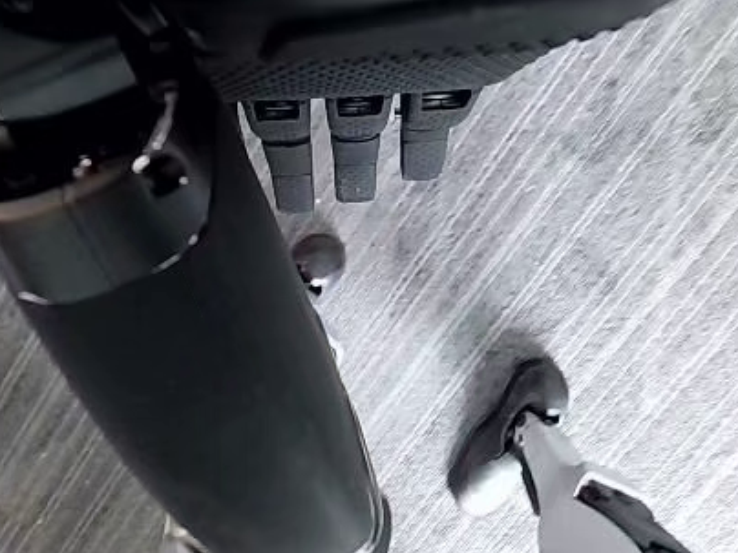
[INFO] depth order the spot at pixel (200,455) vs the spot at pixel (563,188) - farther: spot at pixel (563,188)
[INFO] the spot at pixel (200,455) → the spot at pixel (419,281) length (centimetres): 55.4
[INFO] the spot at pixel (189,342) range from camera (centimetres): 7.0
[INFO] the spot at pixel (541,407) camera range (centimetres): 61.1
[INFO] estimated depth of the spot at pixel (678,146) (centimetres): 62.2
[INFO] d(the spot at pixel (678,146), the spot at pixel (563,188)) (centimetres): 12.2
